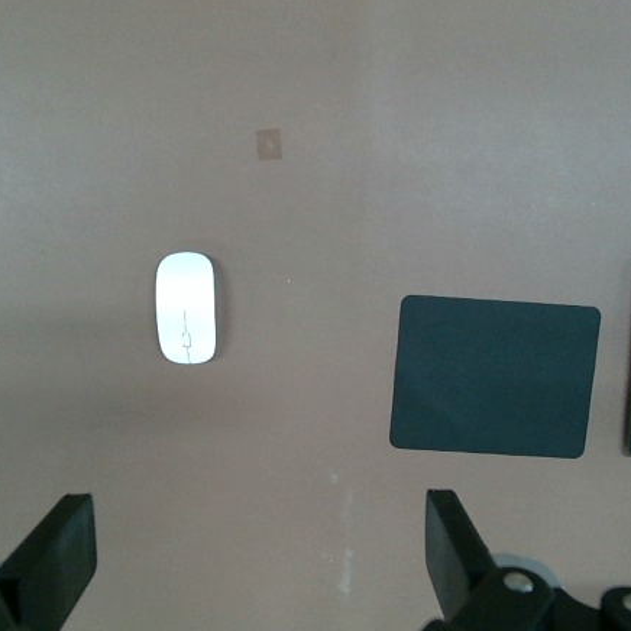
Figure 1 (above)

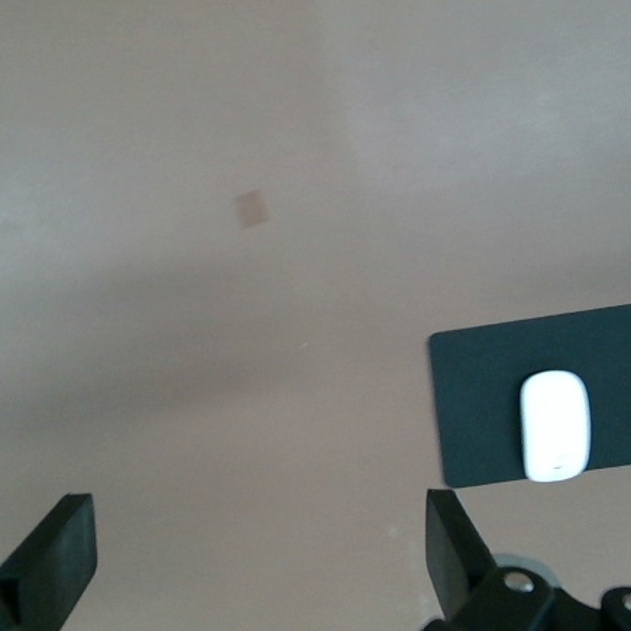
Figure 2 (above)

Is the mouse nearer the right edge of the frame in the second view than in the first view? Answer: yes
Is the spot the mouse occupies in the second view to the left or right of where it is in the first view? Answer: right
